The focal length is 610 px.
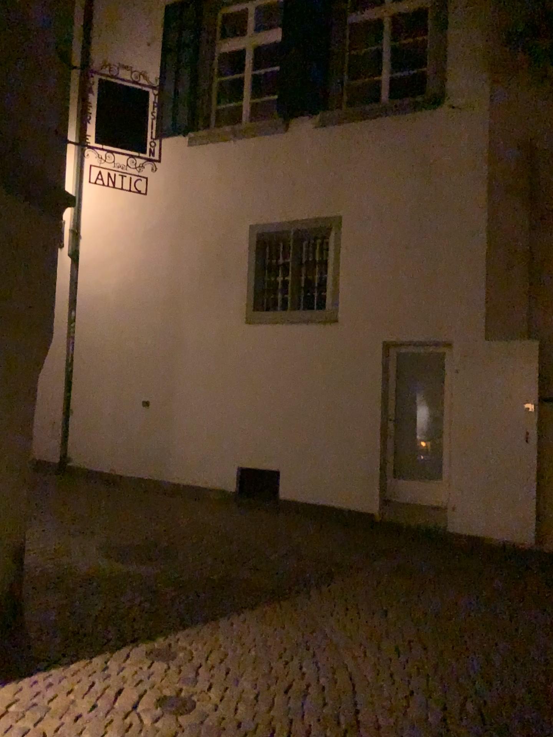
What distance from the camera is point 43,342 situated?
4.26 meters

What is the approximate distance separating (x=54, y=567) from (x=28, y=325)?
197 cm

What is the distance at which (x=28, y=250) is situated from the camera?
13.3 ft

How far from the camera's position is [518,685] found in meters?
3.58

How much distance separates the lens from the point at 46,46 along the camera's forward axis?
425 cm

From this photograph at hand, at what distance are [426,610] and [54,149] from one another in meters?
4.38

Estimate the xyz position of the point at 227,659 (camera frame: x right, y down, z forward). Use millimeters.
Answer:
(-291, 1820, 3740)

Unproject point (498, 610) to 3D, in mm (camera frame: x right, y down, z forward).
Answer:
(1731, 1941, 4770)

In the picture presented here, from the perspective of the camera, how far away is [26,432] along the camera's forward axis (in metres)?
4.16

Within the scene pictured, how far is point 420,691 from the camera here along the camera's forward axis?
11.4 ft

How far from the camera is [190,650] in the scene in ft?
12.5

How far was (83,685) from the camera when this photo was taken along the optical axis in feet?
10.8

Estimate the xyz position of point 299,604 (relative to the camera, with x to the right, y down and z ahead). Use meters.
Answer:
(0.19, 1.88, 4.72)

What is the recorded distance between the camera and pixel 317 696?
3.35 meters
